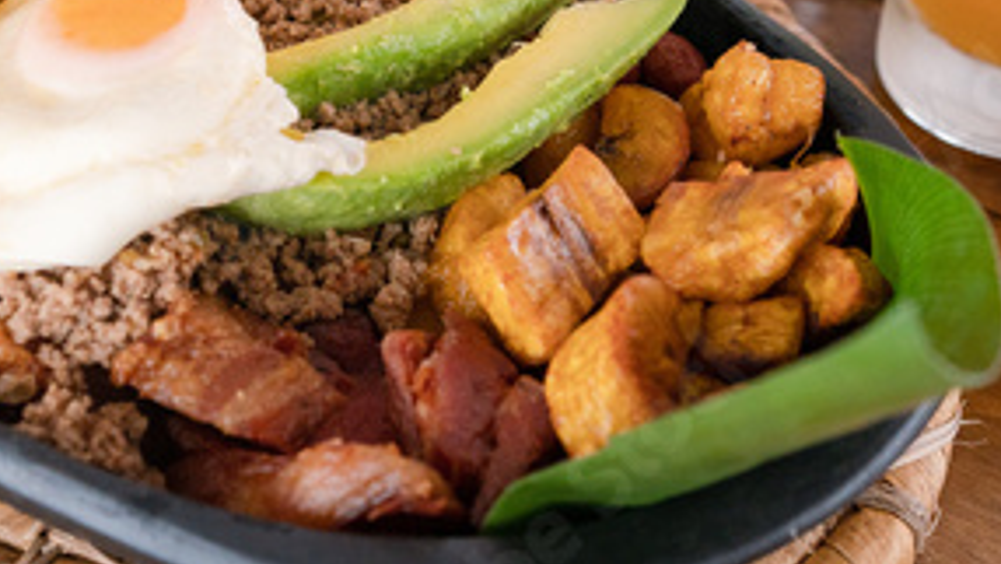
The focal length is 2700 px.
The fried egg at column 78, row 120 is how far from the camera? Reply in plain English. The camera is separated from the fried egg at column 78, row 120 by 58.2 cm.
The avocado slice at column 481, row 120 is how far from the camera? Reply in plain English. The camera is separated from the avocado slice at column 481, row 120 by 60.1 cm.
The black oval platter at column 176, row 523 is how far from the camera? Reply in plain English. The camera is separated from the black oval platter at column 176, row 523 by 52.9 cm.
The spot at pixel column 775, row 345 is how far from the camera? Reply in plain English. The camera is separated from the spot at pixel column 775, row 345 by 56.2 cm.
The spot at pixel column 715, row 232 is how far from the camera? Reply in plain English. The camera is separated from the spot at pixel column 715, row 232 by 57.2 cm.
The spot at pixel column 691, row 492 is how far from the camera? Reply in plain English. The camera is separated from the spot at pixel column 691, row 492 by 53.5 cm.
